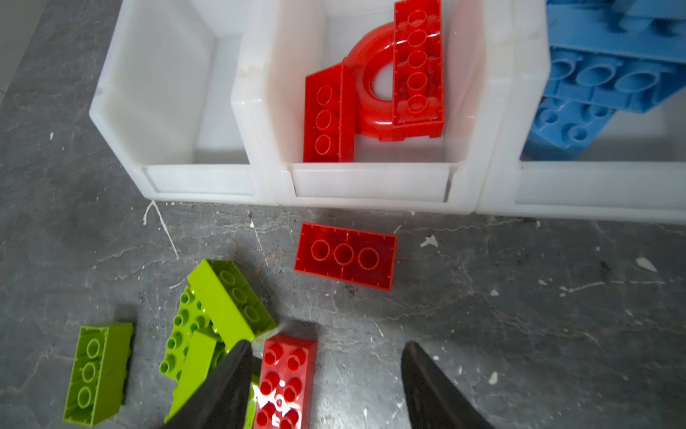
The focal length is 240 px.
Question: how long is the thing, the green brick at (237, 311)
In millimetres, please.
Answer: around 62 mm

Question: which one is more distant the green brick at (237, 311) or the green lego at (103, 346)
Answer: the green lego

